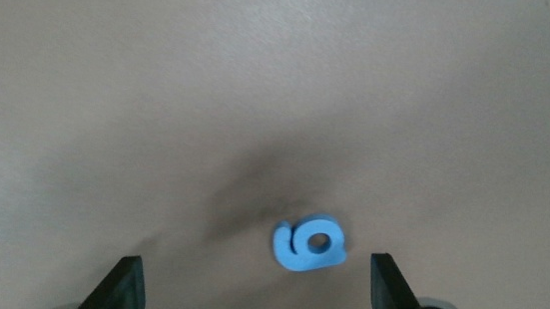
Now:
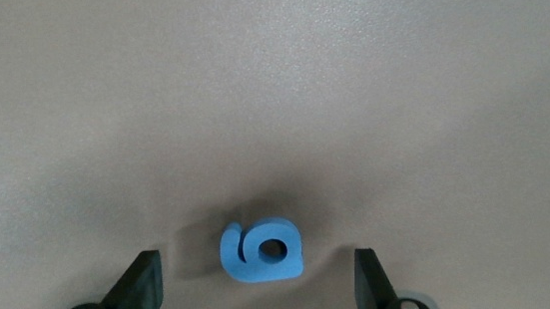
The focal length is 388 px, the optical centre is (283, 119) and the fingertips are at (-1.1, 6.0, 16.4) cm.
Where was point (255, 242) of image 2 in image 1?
[303, 237]
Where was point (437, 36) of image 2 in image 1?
[451, 48]
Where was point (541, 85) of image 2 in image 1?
[541, 85]
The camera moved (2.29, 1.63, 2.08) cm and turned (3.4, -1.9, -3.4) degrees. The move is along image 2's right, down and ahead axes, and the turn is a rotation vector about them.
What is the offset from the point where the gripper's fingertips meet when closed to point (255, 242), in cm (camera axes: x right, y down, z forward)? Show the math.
In image 1: (303, 237)
Lens distortion: small
With the camera's turn undone = (303, 237) rotated by (-3.4, 1.9, 3.4) degrees = (309, 264)
Shift in x = 309 - 255 = 54 px
Pixels from centre = 309 - 283 = 26 px
Depth = (focal length × move right - pixels from centre × move ahead) / shift = (388 × 2.29 - 26 × 2.08) / 54 = (888.52 - 54.08) / 54 = 834.44 / 54 = 15.5 cm
Right of the camera = (x - centre x) × depth / focal length = (255 - 283) × 15.5 / 388 = -1.1 cm
Down from the camera = (y - centre y) × depth / focal length = (242 - 119) × 15.5 / 388 = 4.9 cm
From the fingertips = (right, down, depth) - fingertips = (-1.1, 4.9, 15.5) - (-1.1, 6.0, 16.4) = (0.0, -1.1, -0.9) cm
Between the fingers? maybe
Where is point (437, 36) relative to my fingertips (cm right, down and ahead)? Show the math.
In image 1: (451, 48)
Lens distortion: small
With the camera's turn undone = (451, 48) rotated by (-3.4, 1.9, 3.4) degrees = (468, 81)
Shift in y = 81 - 36 = 45 px
Pixels from centre = 81 - 119 = -38 px
Depth = (focal length × move down - pixels from centre × move ahead) / shift = (388 × 1.63 - (-38) × 2.08) / 45 = (632.44 - (-79.04)) / 45 = 711.48 / 45 = 15.8 cm
Right of the camera = (x - centre x) × depth / focal length = (437 - 283) × 15.8 / 388 = 6.3 cm
Down from the camera = (y - centre y) × depth / focal length = (36 - 119) × 15.8 / 388 = -3.4 cm
From the fingertips = (right, down, depth) - fingertips = (6.3, -3.4, 15.8) - (-1.1, 6.0, 16.4) = (7.4, -9.4, -0.6) cm
Between the fingers? no
